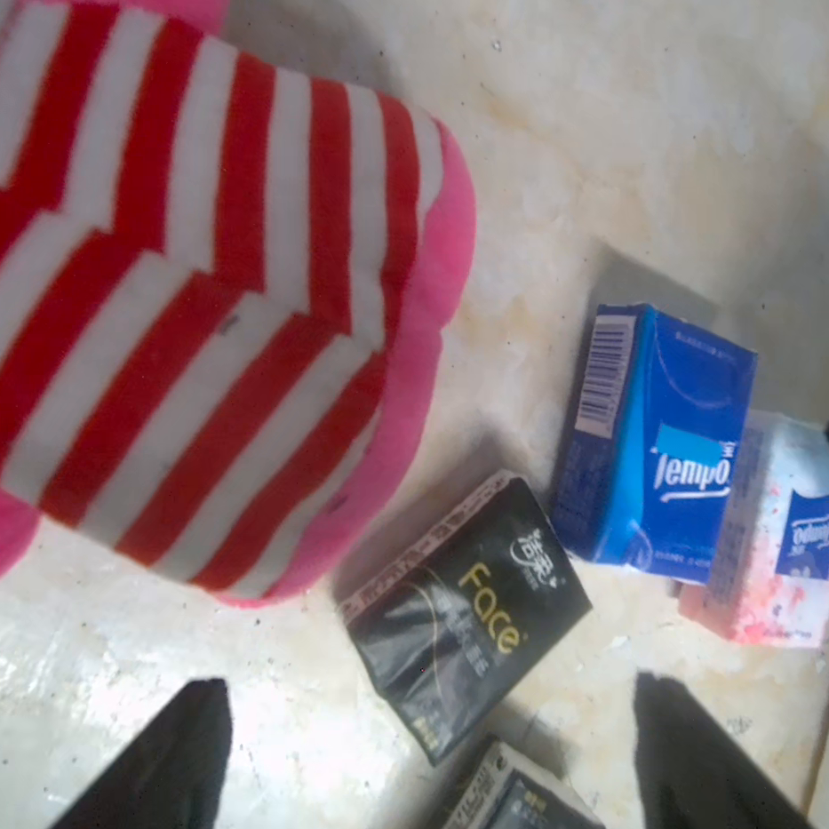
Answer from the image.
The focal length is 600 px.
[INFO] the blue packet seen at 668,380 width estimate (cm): 5.3
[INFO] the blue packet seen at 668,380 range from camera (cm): 17.7
